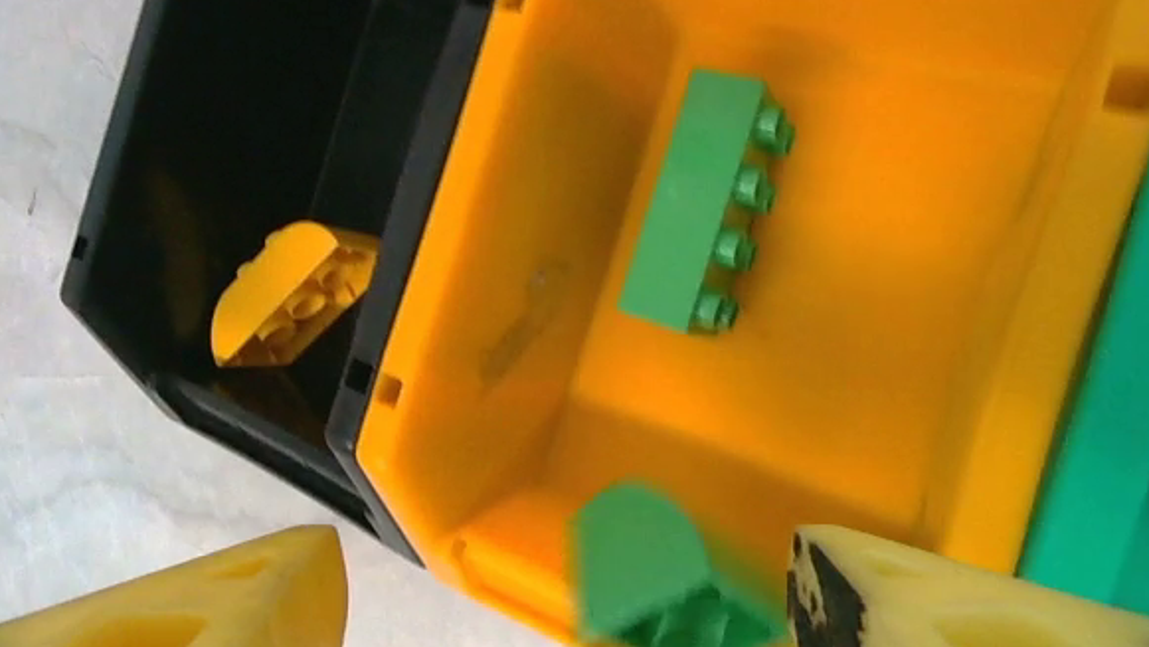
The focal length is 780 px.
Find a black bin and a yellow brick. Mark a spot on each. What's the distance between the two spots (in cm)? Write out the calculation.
Black bin: pixel (167, 93), depth ≈ 22.9 cm
Yellow brick: pixel (291, 293), depth ≈ 24.7 cm
Difference in the image plane ≈ 6.7 cm
Depth difference = 24.7 − 22.9 = 1.8 cm
Total distance = √(difference in the image plane² + depth difference²) = √(6.7² + 1.8²) = 6.9 cm
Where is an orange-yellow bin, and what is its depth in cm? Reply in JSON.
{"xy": [879, 34], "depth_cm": 17.9}
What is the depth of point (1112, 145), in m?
0.116
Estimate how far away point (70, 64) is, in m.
0.371
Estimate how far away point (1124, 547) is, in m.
0.109
